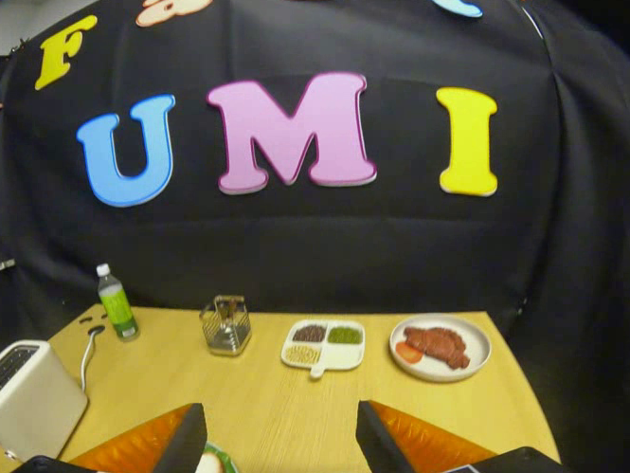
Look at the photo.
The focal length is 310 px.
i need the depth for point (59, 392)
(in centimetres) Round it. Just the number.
31
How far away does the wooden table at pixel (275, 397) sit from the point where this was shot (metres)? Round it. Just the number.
0.43
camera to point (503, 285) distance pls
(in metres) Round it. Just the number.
0.75
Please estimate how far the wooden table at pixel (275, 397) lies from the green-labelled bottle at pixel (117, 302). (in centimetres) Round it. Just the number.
45
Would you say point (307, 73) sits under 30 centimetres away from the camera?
No
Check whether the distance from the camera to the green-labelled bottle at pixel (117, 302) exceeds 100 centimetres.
No
